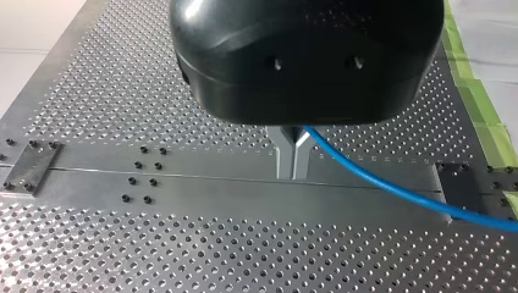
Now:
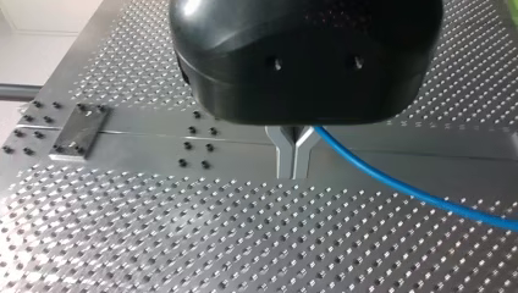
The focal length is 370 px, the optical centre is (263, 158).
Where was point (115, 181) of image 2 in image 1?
[61, 217]
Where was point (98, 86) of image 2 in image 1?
[51, 121]
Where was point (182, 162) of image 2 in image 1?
[125, 198]
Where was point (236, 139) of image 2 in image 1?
[179, 174]
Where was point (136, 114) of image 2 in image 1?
[85, 149]
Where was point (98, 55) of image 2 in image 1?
[53, 90]
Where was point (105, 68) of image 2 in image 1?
[60, 104]
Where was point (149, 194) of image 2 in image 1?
[93, 230]
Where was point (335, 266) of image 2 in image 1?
out of view
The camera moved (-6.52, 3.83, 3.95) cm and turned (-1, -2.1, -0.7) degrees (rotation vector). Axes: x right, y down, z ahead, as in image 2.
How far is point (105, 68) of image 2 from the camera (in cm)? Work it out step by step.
Match in image 1: (60, 104)
Lens distortion: small
Corrected for the turn = (60, 104) rotated by (1, 2.1, 0.7) degrees = (77, 96)
Disparity in x = 77 - 105 = -28 px
Pixels from centre = 77 - 263 = -186 px
Depth = (focal length × move right - pixels from centre × move ahead) / disparity = (370 × (-6.52) - (-186) × 3.95) / (-28) = (-2412.4 - (-734.7)) / (-28) = -1677.7 / (-28) = 59.9 cm
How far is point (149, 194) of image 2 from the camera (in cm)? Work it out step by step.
Match in image 1: (93, 230)
Lens distortion: small
Corrected for the turn = (93, 230) rotated by (1, 2.1, 0.7) degrees = (109, 220)
Disparity in x = 109 - 149 = -40 px
Pixels from centre = 109 - 263 = -154 px
Depth = (focal length × move right - pixels from centre × move ahead) / disparity = (370 × (-6.52) - (-154) × 3.95) / (-40) = (-2412.4 - (-608.3)) / (-40) = -1804.1 / (-40) = 45.1 cm
